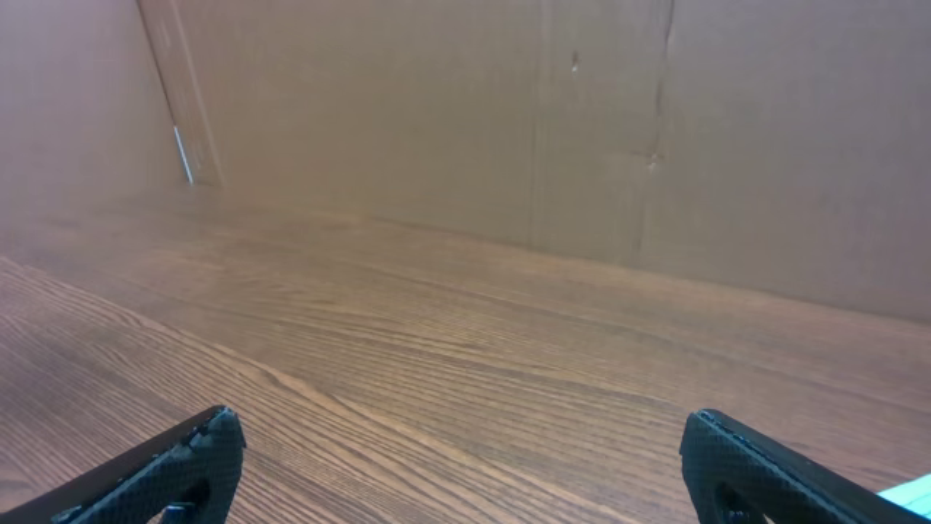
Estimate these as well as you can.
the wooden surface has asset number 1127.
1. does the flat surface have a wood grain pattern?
yes, it does
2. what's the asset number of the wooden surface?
it's 1127
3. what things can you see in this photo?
a wood-grain surface, brown cardboard-like panels behind it, two dark gripper fingers and a bit of something mint green at the edge.
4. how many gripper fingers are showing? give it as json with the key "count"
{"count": 2}
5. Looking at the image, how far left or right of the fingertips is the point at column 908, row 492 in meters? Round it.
Right by 0.28 m
